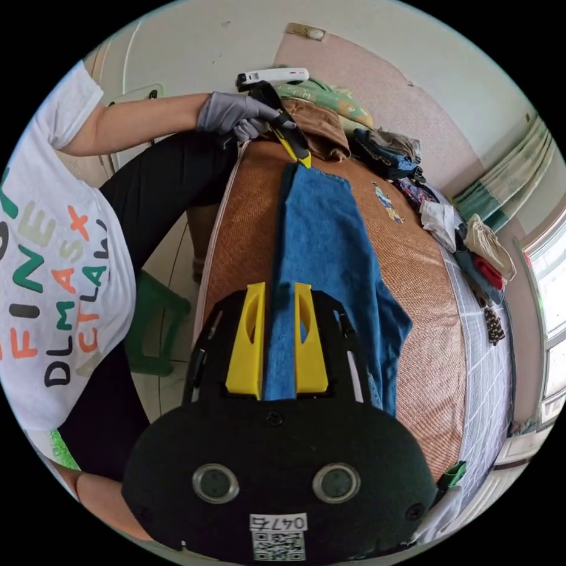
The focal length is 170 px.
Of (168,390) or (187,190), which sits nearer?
(187,190)

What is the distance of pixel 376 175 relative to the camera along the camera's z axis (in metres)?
0.759

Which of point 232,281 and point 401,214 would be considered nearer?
point 232,281

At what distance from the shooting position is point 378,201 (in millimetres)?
621

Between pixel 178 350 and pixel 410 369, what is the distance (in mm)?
1127

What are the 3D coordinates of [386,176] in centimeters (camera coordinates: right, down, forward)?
(58.6, -61.5, 76.4)

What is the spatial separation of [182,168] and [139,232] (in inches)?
8.66

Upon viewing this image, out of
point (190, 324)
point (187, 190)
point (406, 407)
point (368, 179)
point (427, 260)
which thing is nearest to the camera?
point (406, 407)

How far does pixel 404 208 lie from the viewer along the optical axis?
2.291ft

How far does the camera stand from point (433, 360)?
388 millimetres

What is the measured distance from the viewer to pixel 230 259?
0.355m

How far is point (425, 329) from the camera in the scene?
0.424 metres

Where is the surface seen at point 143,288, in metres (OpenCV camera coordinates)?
(-0.517, 0.016, 0.511)

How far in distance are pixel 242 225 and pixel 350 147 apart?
97.0cm

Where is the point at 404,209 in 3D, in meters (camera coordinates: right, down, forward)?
(0.618, -0.380, 0.692)

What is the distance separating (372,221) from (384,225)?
0.061 metres

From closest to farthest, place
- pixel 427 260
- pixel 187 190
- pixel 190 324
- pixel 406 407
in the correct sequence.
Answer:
pixel 406 407 < pixel 187 190 < pixel 427 260 < pixel 190 324

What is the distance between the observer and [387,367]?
319 millimetres

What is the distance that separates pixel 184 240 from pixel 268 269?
1116mm

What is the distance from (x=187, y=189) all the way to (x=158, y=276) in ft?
2.767

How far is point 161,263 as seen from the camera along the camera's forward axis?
105.8cm

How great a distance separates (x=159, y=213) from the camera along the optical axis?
0.410 metres

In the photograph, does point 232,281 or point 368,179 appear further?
point 368,179
